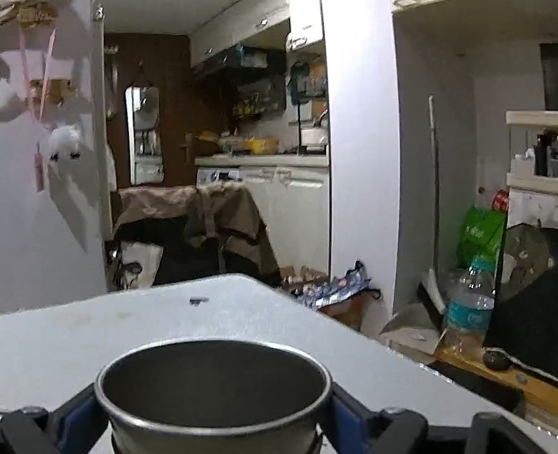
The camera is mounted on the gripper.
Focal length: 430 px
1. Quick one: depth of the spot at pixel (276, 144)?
About 9.5 feet from the camera.
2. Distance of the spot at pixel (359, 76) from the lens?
It's 5.4 feet away.
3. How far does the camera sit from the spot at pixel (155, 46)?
The spot at pixel (155, 46) sits about 10.1 feet away.
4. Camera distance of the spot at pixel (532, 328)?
Close to 3.9 feet.
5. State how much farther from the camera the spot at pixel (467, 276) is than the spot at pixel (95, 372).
The spot at pixel (467, 276) sits 3.4 feet further back.
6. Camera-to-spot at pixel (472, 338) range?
It's 4.5 feet away.
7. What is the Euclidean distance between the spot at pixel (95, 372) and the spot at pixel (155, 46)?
Straight line: 10.7 feet.
